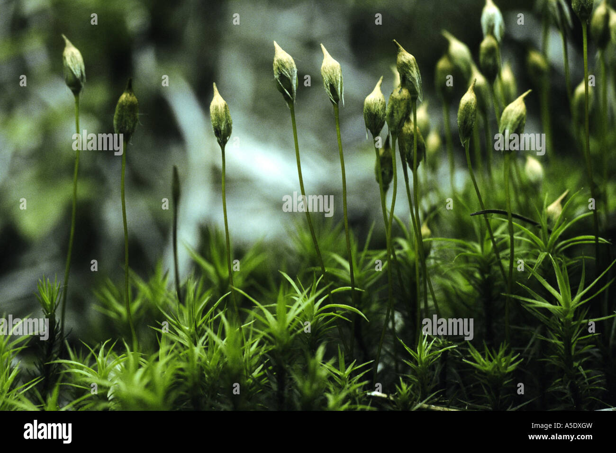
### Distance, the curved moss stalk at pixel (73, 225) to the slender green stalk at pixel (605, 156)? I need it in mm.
77 mm

